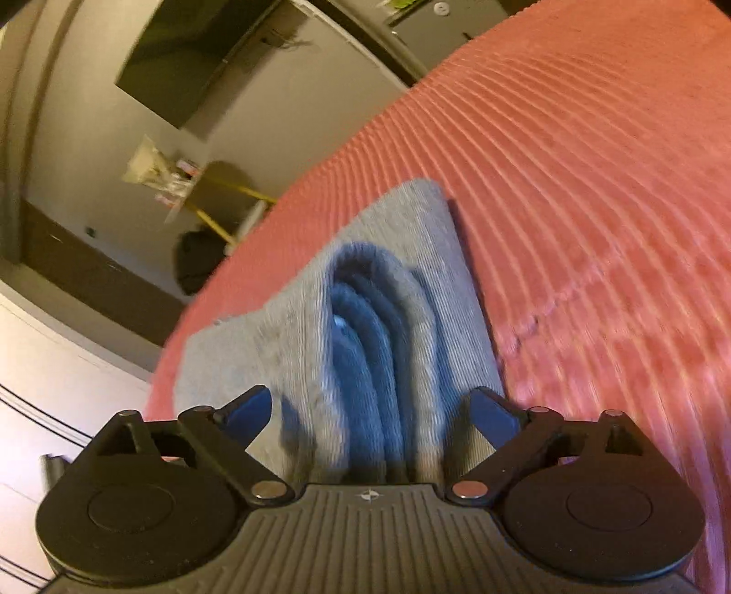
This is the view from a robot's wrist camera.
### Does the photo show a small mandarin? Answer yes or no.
no

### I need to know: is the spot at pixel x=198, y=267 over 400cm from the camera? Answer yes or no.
no

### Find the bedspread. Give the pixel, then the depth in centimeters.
x=594, y=182, 16cm

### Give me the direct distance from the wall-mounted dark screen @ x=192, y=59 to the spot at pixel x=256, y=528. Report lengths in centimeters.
194cm

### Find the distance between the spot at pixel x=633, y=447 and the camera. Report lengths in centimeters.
6cm

